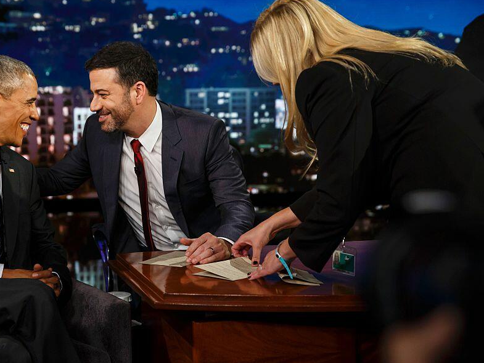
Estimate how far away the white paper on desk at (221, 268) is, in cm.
203.5
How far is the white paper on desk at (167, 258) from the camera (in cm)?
223.0
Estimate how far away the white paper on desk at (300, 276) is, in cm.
188.1
